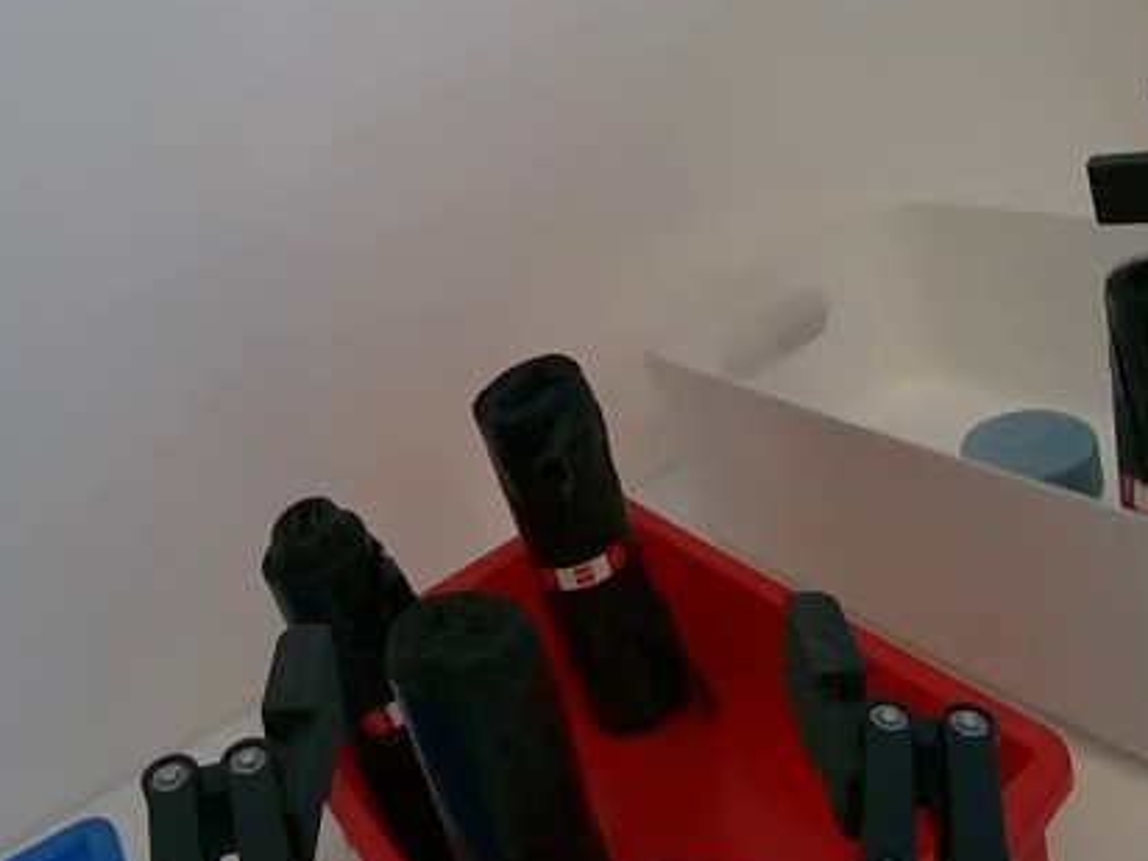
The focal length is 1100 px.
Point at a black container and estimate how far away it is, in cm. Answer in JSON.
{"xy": [489, 734], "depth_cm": 27.6}
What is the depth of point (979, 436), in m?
0.440
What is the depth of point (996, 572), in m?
0.381
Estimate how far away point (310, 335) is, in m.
0.522
